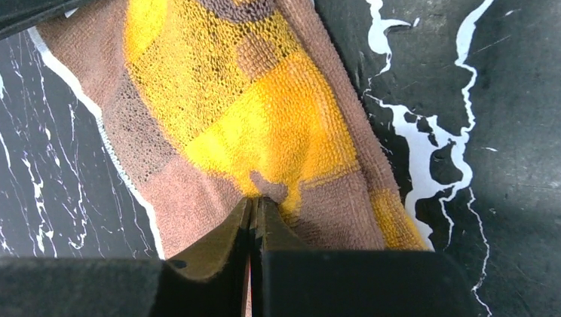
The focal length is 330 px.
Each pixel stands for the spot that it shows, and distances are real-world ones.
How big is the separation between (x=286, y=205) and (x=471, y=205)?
0.064 m

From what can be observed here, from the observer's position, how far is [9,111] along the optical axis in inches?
10.44

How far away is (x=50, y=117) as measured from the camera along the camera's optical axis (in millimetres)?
234

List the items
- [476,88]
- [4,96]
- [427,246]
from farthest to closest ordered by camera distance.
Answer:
[4,96]
[427,246]
[476,88]

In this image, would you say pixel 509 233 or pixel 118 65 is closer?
pixel 509 233

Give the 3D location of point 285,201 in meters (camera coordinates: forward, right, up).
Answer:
(0.129, 0.002, -0.017)

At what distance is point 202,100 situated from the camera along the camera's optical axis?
134 millimetres

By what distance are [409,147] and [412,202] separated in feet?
0.069

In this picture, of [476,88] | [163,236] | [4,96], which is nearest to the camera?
[476,88]

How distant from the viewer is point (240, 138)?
12.9 centimetres

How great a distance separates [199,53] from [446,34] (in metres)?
0.086

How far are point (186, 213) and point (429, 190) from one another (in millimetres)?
110

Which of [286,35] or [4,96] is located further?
[4,96]

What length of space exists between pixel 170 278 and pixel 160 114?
0.125m

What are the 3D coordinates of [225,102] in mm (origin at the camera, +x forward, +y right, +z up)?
(128, -22, 22)

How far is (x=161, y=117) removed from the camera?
15.0 cm

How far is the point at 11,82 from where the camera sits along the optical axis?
0.814 ft

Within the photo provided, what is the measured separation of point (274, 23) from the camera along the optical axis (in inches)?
4.40

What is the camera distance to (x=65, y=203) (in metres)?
0.264

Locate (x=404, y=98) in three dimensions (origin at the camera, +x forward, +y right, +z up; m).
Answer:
(0.111, 0.042, 0.020)

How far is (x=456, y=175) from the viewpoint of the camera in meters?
0.110

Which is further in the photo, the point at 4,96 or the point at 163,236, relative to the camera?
the point at 4,96

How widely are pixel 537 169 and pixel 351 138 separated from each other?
0.181ft
